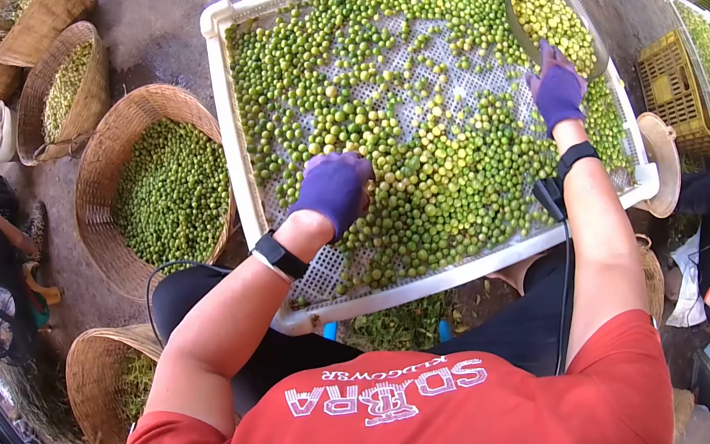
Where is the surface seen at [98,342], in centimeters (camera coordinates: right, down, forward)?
(-61.4, 30.6, 53.2)

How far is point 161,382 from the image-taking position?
235 mm

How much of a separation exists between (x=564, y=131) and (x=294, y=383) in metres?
0.447

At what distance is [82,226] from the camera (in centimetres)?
64.6

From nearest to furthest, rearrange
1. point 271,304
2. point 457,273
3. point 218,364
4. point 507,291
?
point 218,364
point 271,304
point 457,273
point 507,291

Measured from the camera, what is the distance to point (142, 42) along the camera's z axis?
81.2 centimetres

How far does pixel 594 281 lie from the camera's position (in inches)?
10.40

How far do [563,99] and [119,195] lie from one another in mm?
1100

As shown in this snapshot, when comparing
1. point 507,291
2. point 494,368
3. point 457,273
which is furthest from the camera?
point 507,291

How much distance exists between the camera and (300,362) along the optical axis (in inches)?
24.96

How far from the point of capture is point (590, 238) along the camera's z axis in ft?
0.962

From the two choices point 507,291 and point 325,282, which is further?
point 507,291

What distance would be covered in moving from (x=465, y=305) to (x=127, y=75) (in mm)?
1348

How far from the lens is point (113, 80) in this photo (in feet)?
2.674

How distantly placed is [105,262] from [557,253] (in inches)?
42.06

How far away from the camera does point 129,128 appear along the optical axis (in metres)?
0.719

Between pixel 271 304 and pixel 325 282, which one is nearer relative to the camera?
pixel 271 304

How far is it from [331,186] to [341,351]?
41.4 centimetres

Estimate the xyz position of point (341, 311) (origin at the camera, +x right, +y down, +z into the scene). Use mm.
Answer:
(-18, 132, 454)

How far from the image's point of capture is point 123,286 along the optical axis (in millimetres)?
655

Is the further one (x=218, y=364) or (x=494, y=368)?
(x=218, y=364)

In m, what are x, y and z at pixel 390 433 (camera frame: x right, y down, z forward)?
(0.027, 0.156, 0.194)

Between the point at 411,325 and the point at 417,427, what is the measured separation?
0.608m
